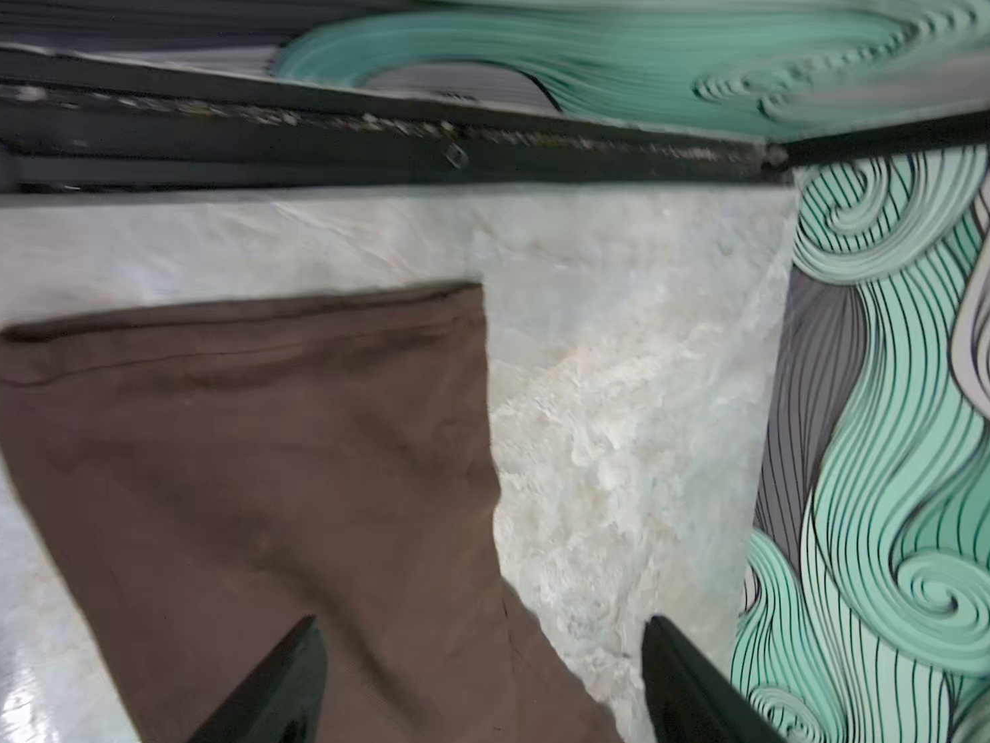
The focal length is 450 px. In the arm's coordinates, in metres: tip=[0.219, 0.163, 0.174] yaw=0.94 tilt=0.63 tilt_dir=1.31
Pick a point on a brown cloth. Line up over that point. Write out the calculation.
Brown cloth: pixel (251, 463)
Going straight down, the gripper lands at: (292, 416)
Error right in the image ≈ -0.022 m
Error up in the image ≈ -0.020 m
Image right, in the arm's axes = (cos(yaw), sin(yaw)) = (cos(0.94), sin(0.94)) = (0.590, 0.808)
Image up, in the arm's axes = (-sin(yaw), cos(yaw)) = (-0.808, 0.590)
Move = error right * image right + error up * image up = -0.022 * (0.590, 0.808) + (-0.020) * (-0.808, 0.590) = (0.003, -0.030) m
Goal = tip + move = (0.219, 0.163) + (0.003, -0.030) = (0.222, 0.133) m
Distance to move = sqrt(0.003^2 + (-0.030)^2) = 0.030 m
Already lined up (within 0.02 m)? 0.030 >= 0.02, so no
